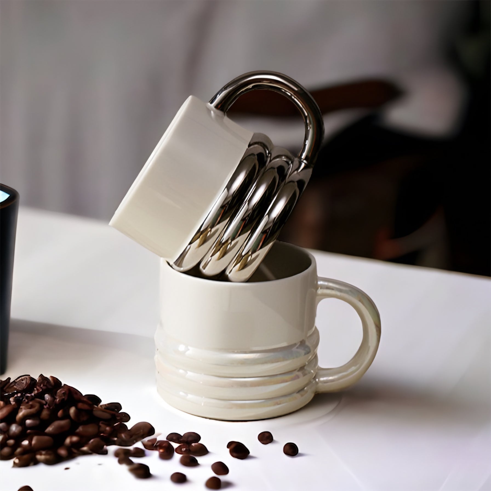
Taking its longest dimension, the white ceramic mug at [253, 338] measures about 12.2 cm.
